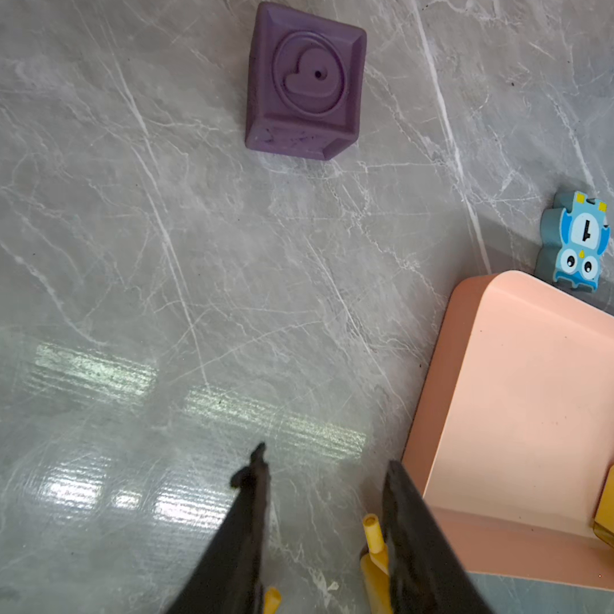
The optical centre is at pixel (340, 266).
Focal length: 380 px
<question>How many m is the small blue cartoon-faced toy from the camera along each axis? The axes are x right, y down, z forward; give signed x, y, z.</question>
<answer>(0.188, -0.030, 0.299)</answer>
